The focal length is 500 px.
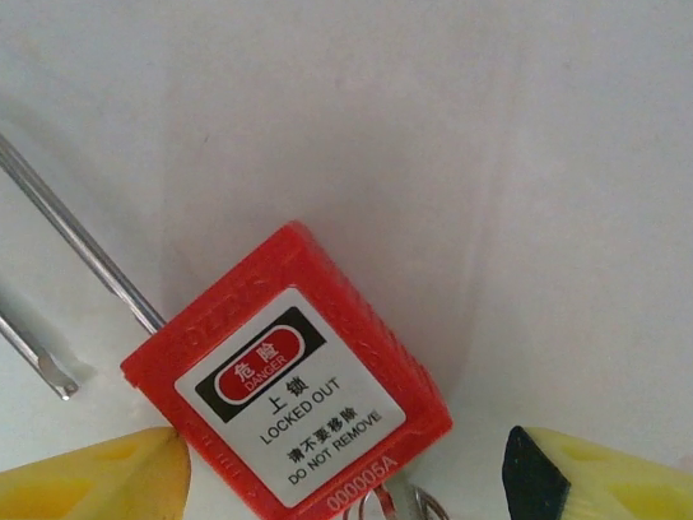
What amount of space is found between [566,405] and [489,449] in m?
0.019

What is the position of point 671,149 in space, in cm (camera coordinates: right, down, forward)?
(6.5, -2.2, 10.0)

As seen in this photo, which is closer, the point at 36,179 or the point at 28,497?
the point at 28,497

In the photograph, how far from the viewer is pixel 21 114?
0.095 metres

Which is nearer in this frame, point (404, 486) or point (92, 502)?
point (92, 502)

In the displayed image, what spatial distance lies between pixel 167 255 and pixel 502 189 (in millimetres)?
68

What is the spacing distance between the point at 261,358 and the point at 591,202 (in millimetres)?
72

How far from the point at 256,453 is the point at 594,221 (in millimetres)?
80

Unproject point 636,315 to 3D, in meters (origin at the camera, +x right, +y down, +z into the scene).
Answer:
(0.061, 0.012, 0.105)

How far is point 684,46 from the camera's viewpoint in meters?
0.097

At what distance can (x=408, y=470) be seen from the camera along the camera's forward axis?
0.360 feet

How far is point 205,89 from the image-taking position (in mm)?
95

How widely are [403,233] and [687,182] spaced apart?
5.8cm

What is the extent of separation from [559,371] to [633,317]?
0.062 feet

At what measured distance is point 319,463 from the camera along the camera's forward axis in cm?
8.7

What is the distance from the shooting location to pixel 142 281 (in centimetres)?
10.1

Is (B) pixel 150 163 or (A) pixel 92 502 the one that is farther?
(B) pixel 150 163

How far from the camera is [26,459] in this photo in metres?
0.106

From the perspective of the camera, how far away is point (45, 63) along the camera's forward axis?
94 millimetres

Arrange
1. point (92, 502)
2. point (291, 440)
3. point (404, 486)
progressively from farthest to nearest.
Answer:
point (404, 486), point (291, 440), point (92, 502)

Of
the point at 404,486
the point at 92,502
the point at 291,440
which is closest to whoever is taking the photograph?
the point at 92,502

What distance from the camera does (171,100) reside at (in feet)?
0.313

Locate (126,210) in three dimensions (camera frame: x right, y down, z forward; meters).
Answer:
(-0.043, -0.010, 0.099)
